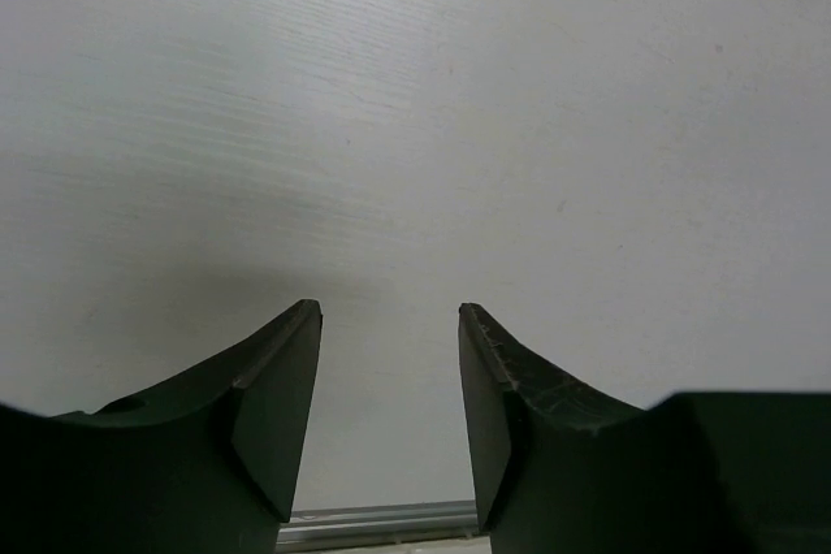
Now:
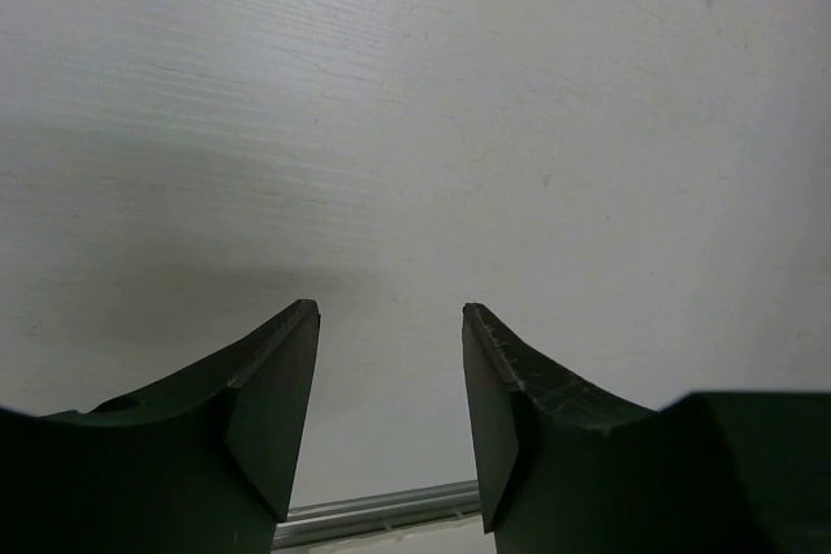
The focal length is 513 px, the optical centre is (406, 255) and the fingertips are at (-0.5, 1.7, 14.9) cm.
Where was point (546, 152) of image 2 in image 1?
[561, 180]
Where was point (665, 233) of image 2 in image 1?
[677, 264]
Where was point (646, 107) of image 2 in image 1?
[658, 142]
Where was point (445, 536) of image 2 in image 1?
[453, 553]
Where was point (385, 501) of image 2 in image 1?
[396, 514]
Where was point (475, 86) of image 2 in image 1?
[495, 117]
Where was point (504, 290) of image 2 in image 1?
[518, 310]
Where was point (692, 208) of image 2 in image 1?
[704, 241]
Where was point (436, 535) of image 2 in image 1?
[444, 551]
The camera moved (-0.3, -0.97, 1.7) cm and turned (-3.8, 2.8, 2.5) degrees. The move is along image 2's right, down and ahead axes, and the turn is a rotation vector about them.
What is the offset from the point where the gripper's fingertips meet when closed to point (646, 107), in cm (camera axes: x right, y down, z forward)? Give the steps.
Same point in image 1: (658, 142)
Lens distortion: small
Corrected for the turn = (658, 142) rotated by (3.8, -2.8, -2.5) degrees = (626, 98)
Parallax in x = 626 − 646 = -20 px
Pixels from centre = 626 − 406 = 220 px
Depth = (focal length × move right − pixels from centre × move ahead) / parallax = (513 × (-0.3) − 220 × 1.7) / (-20) = (-153.9 − 374) / (-20) = -527.9 / (-20) = 26.4 cm
Right of the camera ≈ 12.5 cm
Down from the camera ≈ -7.7 cm
From the fingertips = (right, down, depth) − fingertips = (12.5, -7.7, 26.4) − (-0.5, 1.7, 14.9) = (13.0, -9.4, 11.5) cm
Between the fingers? no
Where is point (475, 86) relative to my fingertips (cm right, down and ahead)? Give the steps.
Same point in image 1: (495, 117)
Lens distortion: small
Corrected for the turn = (495, 117) rotated by (3.8, -2.8, -2.5) degrees = (464, 78)
Parallax in x = 464 − 475 = -11 px
Pixels from centre = 464 − 406 = 58 px
Depth = (focal length × move right − pixels from centre × move ahead) / parallax = (513 × (-0.3) − 58 × 1.7) / (-11) = (-153.9 − 98.6) / (-11) = -252.5 / (-11) = 23.0 cm
Right of the camera = (x − centre x) × depth / focal length = (475 − 406) × 23.0 / 513 = 3.1 cm
Down from the camera = (y − centre y) × depth / focal length = (86 − 255) × 23.0 / 513 = -7.6 cm
From the fingertips = (right, down, depth) − fingertips = (3.1, -7.6, 23.0) − (-0.5, 1.7, 14.9) = (3.6, -9.3, 8.1) cm
Between the fingers? no
